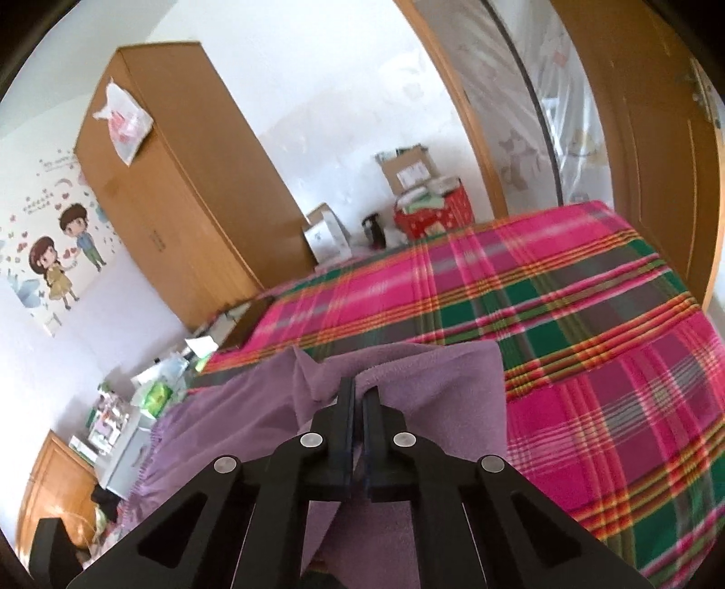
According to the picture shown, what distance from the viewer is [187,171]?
2.710 feet

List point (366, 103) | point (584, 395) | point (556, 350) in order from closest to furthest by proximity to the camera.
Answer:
1. point (584, 395)
2. point (556, 350)
3. point (366, 103)

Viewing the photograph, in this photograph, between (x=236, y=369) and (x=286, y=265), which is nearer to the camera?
(x=236, y=369)

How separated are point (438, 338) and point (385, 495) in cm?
23.0

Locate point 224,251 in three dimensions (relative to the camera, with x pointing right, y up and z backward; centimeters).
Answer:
(-55.4, 24.2, -102.2)

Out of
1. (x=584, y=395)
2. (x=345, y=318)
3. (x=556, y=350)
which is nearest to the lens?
(x=584, y=395)

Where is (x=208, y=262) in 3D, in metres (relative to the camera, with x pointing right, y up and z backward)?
(-0.669, 0.213, -1.082)

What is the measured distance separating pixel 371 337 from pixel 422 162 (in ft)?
3.188

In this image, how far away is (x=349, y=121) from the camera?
1.076m

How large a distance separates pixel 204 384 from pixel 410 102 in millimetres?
1259

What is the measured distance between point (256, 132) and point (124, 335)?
1.343 metres

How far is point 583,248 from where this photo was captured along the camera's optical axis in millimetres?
265

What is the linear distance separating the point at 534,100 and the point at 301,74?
1.185 meters

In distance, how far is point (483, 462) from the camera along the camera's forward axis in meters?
0.064

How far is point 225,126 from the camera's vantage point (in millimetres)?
1006

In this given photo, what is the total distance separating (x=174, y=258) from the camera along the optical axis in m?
1.122

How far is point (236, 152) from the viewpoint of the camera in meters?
1.070

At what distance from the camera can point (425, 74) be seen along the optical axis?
0.840m

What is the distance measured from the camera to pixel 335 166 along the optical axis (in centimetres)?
124.9

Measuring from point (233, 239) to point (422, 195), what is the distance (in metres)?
0.786

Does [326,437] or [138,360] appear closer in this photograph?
[326,437]

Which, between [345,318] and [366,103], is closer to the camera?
[345,318]

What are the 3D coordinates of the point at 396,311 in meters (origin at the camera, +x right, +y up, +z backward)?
(0.044, 0.000, -0.354)
